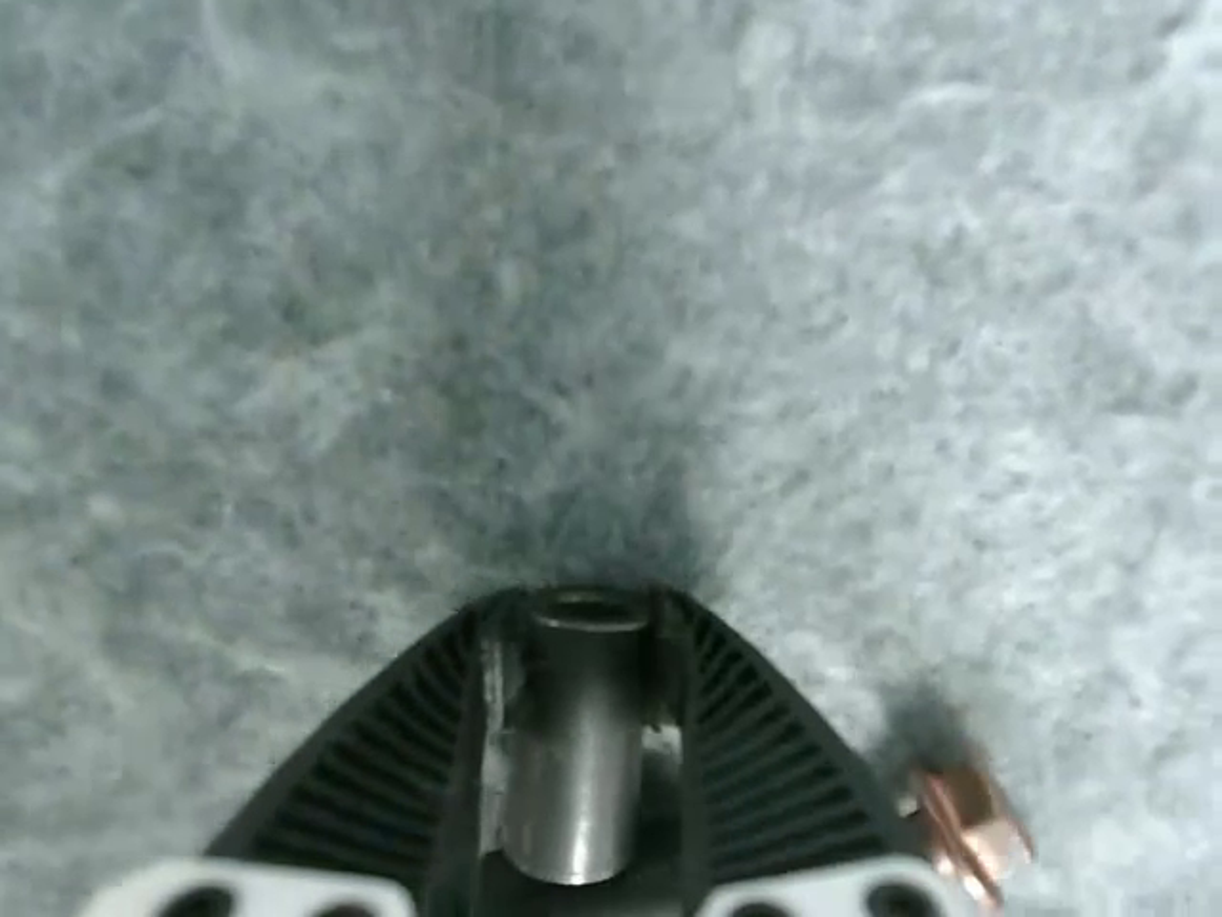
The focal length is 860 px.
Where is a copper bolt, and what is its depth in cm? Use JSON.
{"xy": [978, 841], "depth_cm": 10.5}
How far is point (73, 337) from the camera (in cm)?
11.5
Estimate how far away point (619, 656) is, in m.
0.106
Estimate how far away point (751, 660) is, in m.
0.103
